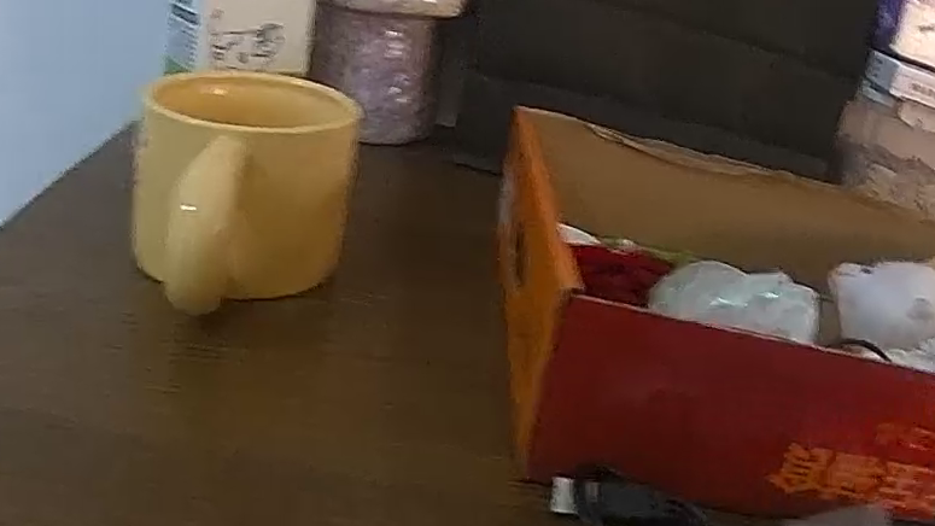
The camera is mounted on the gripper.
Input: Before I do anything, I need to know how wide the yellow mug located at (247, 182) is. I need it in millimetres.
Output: about 93 millimetres
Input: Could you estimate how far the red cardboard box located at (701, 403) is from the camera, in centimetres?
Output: about 28.1 centimetres
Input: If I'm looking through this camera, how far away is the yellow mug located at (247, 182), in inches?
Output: about 13.5 inches
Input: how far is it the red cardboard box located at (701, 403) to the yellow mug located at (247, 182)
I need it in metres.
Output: about 0.191 metres
